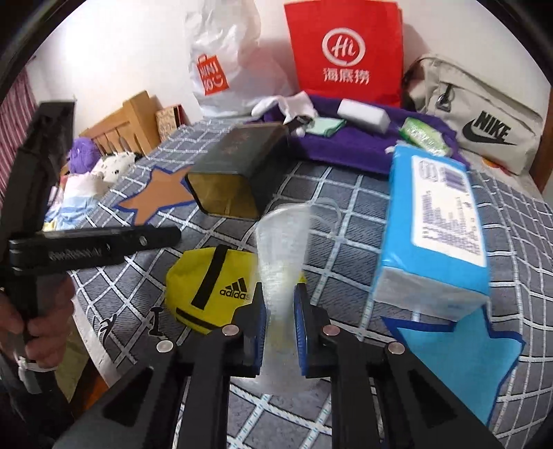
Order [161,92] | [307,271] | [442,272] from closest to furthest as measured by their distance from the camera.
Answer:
[442,272] → [307,271] → [161,92]

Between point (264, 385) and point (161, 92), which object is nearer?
point (264, 385)

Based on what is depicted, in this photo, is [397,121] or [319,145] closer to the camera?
[319,145]

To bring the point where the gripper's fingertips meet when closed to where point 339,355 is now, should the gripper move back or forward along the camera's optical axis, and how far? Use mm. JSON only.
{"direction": "back", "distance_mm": 67}

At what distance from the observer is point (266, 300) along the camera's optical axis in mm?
117

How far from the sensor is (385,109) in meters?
0.328

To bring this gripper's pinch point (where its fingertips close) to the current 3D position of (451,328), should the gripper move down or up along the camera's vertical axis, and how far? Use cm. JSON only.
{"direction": "down", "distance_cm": 4.0}

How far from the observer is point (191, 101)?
2.146 feet

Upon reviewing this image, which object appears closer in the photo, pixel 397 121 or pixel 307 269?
pixel 307 269

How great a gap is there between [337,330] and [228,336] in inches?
1.67

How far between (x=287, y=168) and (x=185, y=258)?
17.4 centimetres

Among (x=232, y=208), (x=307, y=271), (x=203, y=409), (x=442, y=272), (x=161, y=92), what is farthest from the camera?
(x=161, y=92)

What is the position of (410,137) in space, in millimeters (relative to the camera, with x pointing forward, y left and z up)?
(234, -180, 137)

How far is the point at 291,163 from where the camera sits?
10.96 inches

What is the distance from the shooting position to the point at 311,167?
0.893 ft

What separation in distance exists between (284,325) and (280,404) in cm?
6.8

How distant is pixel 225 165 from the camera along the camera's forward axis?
0.191 metres

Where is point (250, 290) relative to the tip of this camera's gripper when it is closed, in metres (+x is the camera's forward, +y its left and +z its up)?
(0.027, 0.024, -0.006)

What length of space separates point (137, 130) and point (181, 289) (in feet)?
3.161

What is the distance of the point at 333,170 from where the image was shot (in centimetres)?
26.0

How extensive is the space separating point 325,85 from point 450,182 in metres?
0.354

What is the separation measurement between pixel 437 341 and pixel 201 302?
188mm

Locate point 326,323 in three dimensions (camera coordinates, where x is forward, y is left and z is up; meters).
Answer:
(0.087, -0.020, -0.039)

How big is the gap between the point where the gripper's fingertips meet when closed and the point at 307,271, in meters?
0.054

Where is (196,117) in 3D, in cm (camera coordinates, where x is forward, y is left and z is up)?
(71.1, 34.0, 47.0)

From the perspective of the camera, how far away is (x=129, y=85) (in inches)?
25.45

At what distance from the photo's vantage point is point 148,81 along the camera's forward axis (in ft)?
2.016
